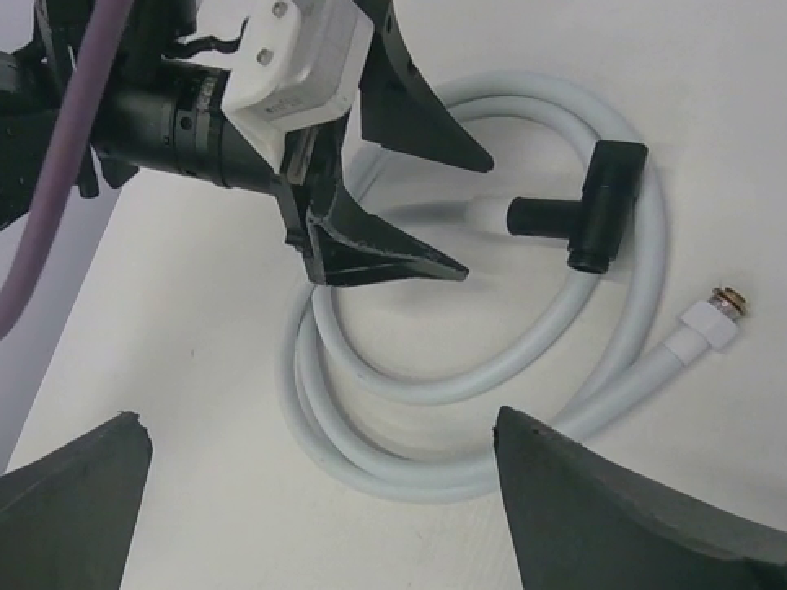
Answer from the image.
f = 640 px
The coil at (432, 476) left of the gripper? True or false?
false
What forward distance along the tool axis separates the fingertips from the loose fitting at (714, 312)? Tell me briefly.
11.4cm in the pointing direction.
Please estimate the fingertips' distance from the connector at (589, 212). Tell me briefly.
22.7cm.
How far away along the pointing direction is the coil at (432, 476) from the gripper fingertips? Answer in a sentence.
The coil at (432, 476) is 9.4cm ahead.
